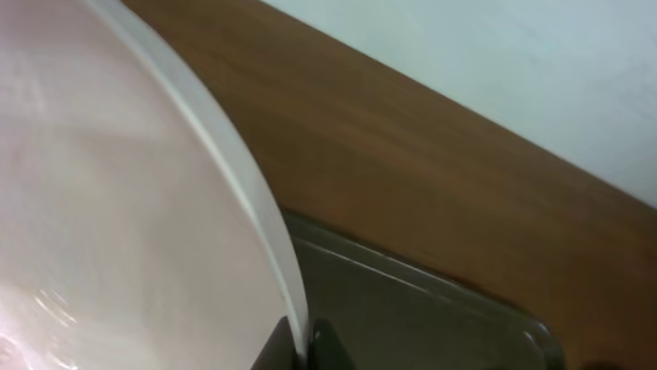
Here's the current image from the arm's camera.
**Question:** Please identify which of the white plate seen at <75, 218> and pixel <283, 141> is nearest the camera.
**Answer:** The white plate seen at <75, 218> is nearer.

**Question:** From where the camera is, is pixel <629, 106> the more distant one compared to pixel <318, 85>? Return a boolean.
**Answer:** True

**Question:** Estimate the camera's range to pixel <197, 258>.
**Answer:** I'd say 10.6 centimetres.

**Question:** What's the length of the vector from the white plate seen at <75, 218> to pixel <197, 258>?
**Answer:** I'd say 4.1 centimetres.

**Question:** checking depth order, pixel <402, 348> or pixel <628, 114> nearer the camera?
**Answer:** Pixel <402, 348> is the nearer one.

**Question:** Estimate the real-world distance between pixel <402, 348> and pixel <318, 85>.
**Answer:** The distance is about 28.3 centimetres.

**Question:** distance camera pixel <189, 57>
**Answer:** The camera is 39.1 centimetres from pixel <189, 57>.

